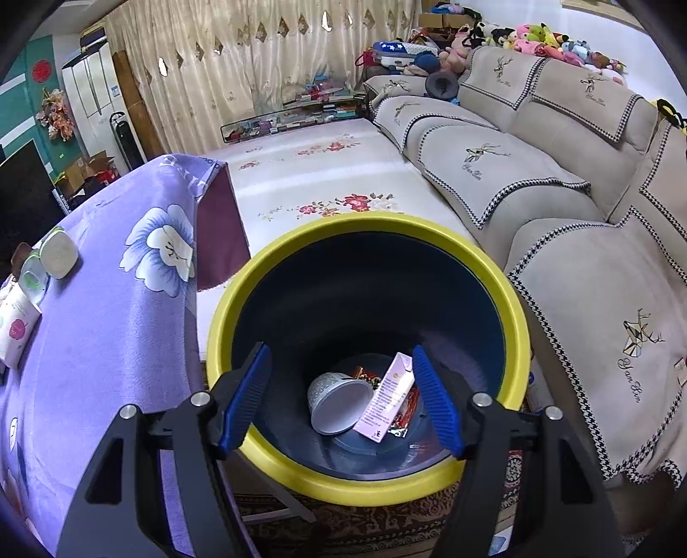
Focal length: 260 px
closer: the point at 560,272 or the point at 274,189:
the point at 560,272
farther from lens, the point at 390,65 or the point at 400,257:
the point at 390,65
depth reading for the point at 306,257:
248 mm
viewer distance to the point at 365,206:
1080 mm
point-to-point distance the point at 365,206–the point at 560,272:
801 mm
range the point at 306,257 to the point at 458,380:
189 mm
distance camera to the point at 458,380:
86 mm
